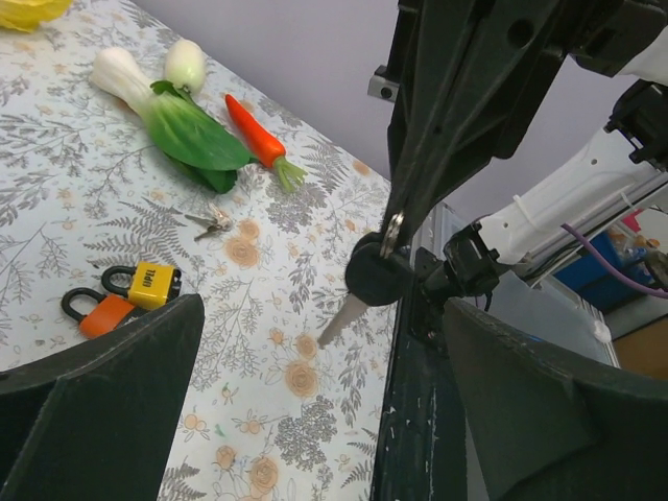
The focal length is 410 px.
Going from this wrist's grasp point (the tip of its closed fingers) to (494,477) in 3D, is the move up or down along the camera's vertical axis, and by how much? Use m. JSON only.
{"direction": "down", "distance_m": 0.039}

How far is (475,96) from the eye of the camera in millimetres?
142

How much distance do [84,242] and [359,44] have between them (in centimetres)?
54.9

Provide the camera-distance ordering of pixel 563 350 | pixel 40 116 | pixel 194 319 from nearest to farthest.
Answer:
pixel 563 350
pixel 194 319
pixel 40 116

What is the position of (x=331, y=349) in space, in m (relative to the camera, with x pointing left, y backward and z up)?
(-0.007, -0.496, -0.115)

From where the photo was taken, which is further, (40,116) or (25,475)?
(40,116)

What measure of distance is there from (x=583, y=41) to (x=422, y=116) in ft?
0.267

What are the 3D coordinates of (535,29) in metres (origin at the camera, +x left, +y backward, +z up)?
(-0.071, -0.136, 0.075)

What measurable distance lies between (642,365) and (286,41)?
2.260 meters

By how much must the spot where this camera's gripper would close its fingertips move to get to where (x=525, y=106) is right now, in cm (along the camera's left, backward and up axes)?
(-8.8, -2.6, 8.2)

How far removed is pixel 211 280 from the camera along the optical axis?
0.463 m

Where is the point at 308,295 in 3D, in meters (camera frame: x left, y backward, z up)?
(0.022, -0.526, -0.053)

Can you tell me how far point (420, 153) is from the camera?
0.476 ft

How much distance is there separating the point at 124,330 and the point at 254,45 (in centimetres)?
75.4

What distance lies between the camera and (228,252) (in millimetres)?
499

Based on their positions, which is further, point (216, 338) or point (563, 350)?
point (216, 338)

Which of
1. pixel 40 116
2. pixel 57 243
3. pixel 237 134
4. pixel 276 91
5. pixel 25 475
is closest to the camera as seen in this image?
pixel 25 475

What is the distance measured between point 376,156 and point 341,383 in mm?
501

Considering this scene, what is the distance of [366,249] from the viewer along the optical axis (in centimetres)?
15.0

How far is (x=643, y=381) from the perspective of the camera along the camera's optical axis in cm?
7.3

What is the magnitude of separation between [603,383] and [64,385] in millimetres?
95

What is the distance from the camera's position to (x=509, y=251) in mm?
536

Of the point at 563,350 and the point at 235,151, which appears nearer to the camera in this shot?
the point at 563,350

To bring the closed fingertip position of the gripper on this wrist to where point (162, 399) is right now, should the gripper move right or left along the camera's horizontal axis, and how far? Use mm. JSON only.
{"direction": "left", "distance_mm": 44}

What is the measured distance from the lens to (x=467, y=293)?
1.927 ft

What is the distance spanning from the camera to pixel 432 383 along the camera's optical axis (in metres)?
0.553

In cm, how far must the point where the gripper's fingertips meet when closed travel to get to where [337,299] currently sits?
40.4
